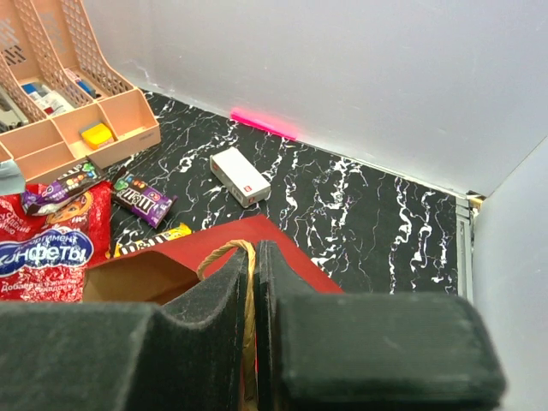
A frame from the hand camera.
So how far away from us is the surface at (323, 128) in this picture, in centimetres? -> about 72.8 centimetres
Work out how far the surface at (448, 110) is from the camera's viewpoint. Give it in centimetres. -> about 62.3 centimetres
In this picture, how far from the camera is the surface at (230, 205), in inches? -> about 23.5 inches
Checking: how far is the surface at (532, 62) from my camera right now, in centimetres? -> about 53.1 centimetres
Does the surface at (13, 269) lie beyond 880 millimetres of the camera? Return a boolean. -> false
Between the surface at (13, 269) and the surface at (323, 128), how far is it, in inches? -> about 23.1 inches
